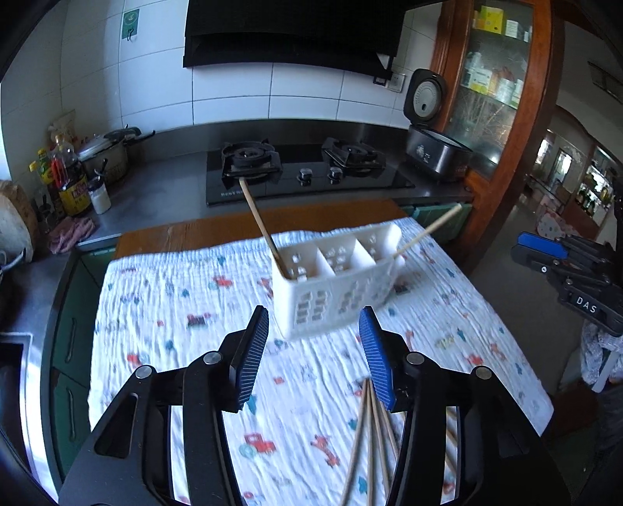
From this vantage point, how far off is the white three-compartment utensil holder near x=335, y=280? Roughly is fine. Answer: 27 cm
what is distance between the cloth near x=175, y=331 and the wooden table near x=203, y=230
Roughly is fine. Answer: 26 cm
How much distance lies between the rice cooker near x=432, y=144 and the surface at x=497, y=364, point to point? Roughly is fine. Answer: 89 cm
